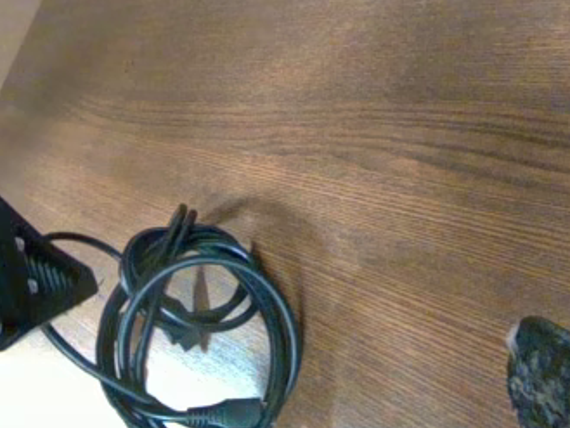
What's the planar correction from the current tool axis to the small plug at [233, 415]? Move 0.005 m to the left and 0.176 m down.
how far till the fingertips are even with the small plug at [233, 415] About 0.128 m, forward only.
